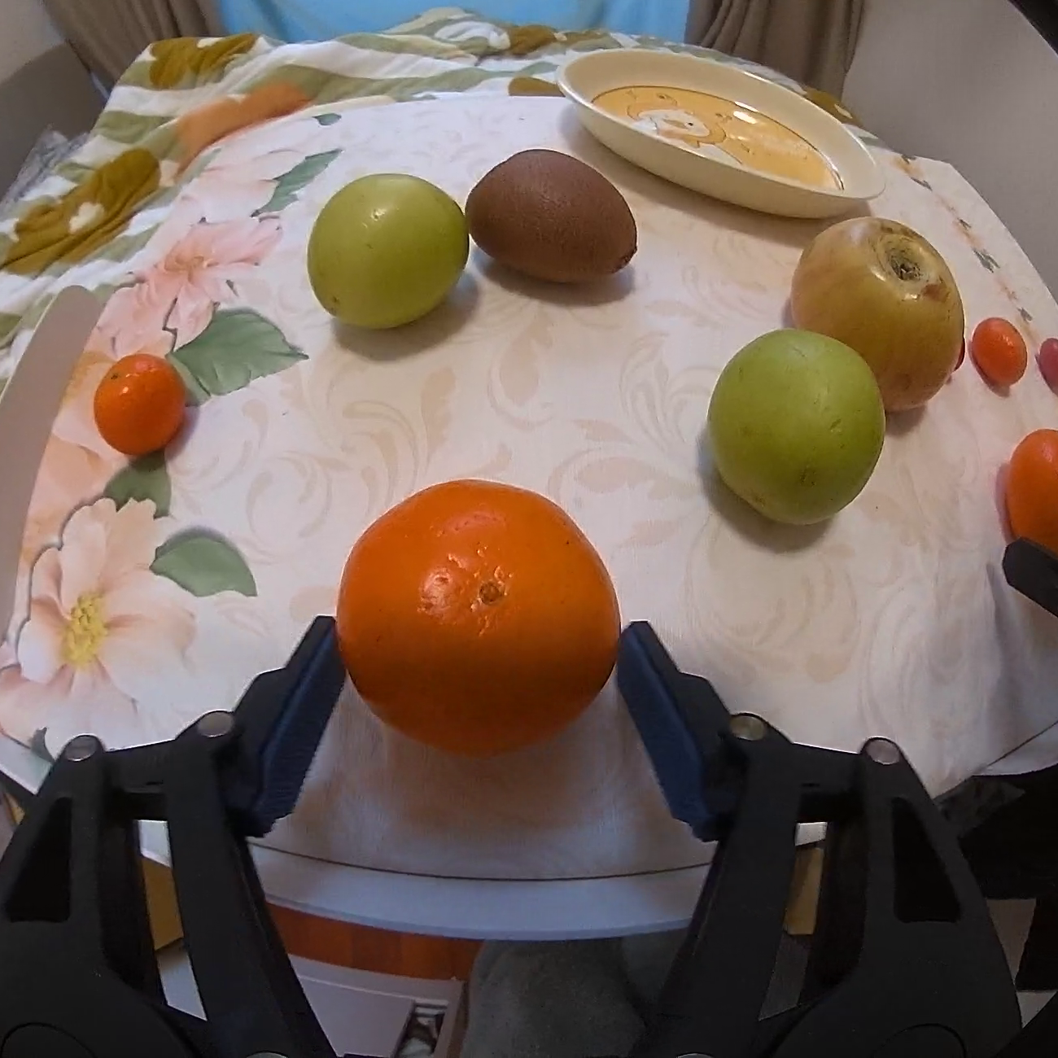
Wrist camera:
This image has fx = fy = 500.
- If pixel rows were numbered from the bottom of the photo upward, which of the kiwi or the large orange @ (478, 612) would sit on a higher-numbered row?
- The kiwi.
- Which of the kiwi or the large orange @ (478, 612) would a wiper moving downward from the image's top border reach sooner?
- The kiwi.
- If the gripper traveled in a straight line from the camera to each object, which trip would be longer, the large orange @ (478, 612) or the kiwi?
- The kiwi.
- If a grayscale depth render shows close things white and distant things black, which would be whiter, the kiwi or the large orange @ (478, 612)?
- The large orange.
